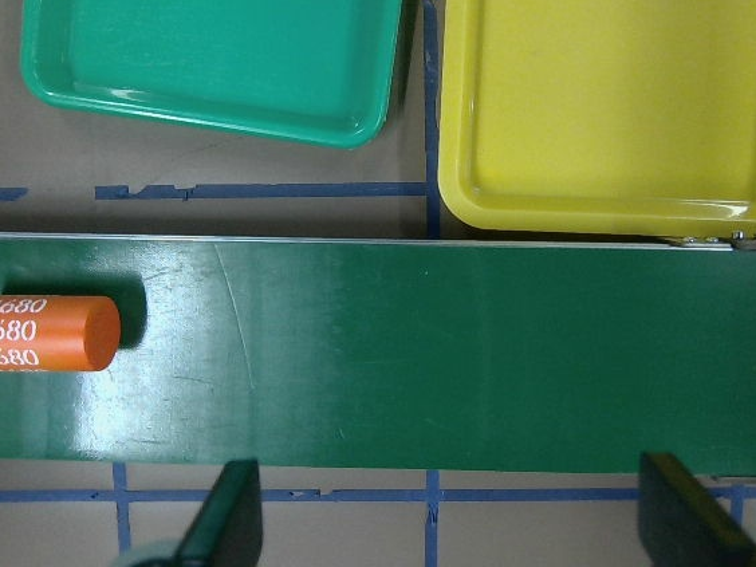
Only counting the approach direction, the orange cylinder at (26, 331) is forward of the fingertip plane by 21.0 cm.
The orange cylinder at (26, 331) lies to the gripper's left.
